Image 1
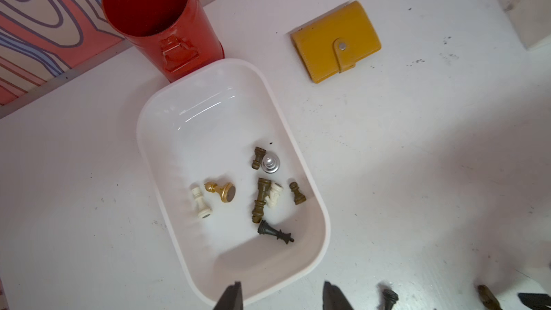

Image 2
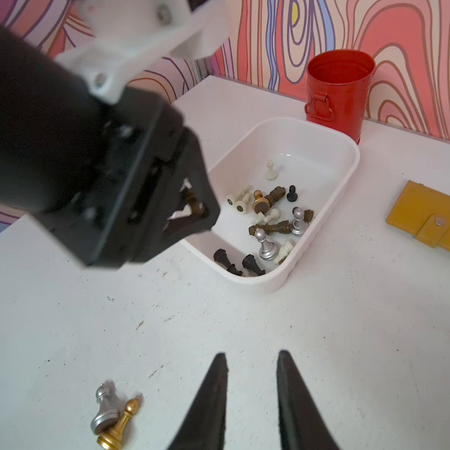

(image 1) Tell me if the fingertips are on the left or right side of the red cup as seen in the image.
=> Right.
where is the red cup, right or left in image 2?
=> Right.
